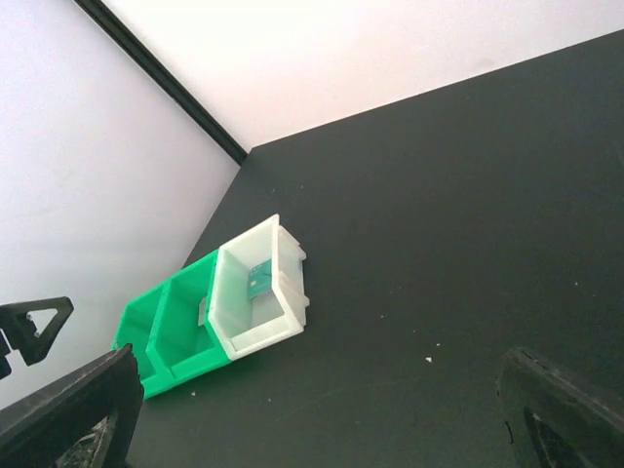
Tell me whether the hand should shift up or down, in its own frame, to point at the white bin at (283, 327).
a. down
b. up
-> a
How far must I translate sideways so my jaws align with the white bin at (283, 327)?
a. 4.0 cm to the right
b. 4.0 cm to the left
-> b
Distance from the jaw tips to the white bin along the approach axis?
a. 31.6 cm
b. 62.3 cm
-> a
